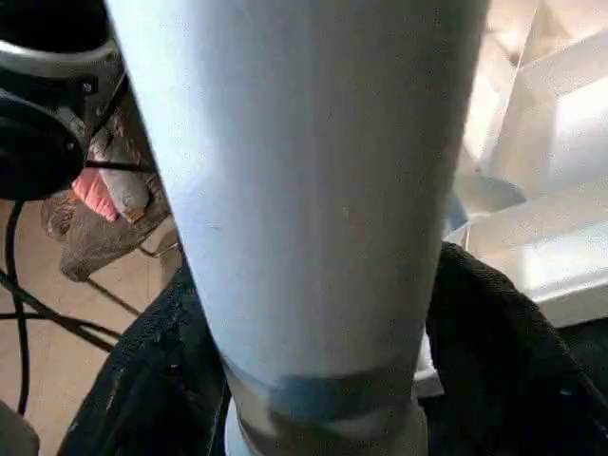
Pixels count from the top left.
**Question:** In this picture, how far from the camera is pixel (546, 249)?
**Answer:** about 0.185 metres

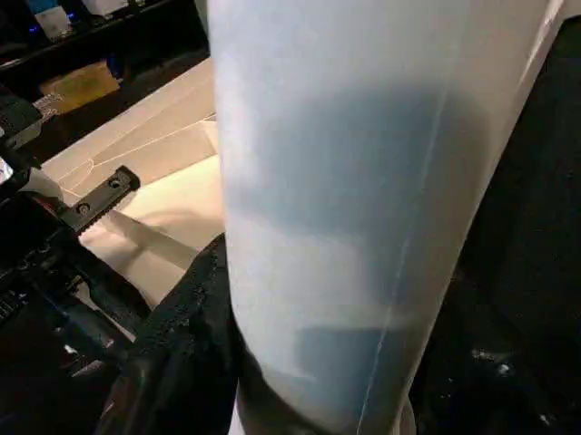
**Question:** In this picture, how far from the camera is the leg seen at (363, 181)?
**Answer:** about 0.045 metres

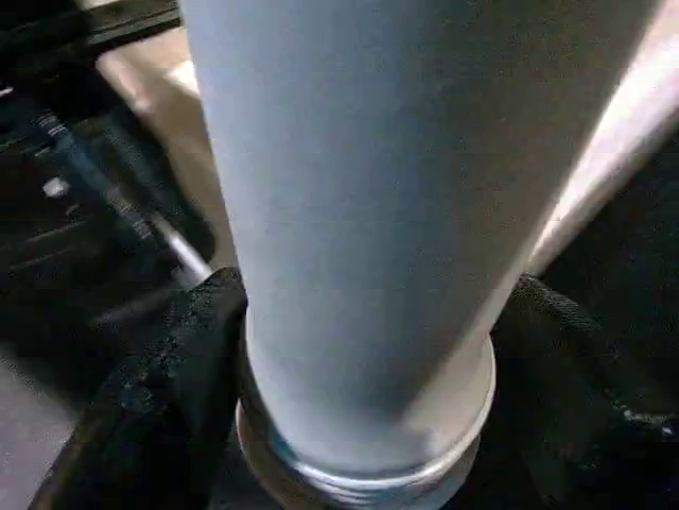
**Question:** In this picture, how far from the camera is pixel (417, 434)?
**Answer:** about 0.078 metres

